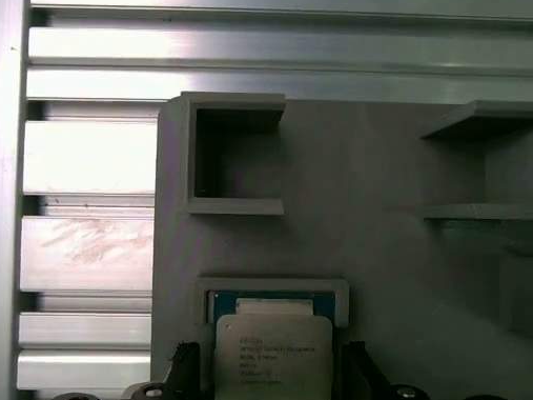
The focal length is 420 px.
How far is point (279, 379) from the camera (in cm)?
14.9
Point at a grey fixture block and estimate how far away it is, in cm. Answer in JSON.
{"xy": [505, 154], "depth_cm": 15.7}
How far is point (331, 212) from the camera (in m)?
0.169
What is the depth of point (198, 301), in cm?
15.4
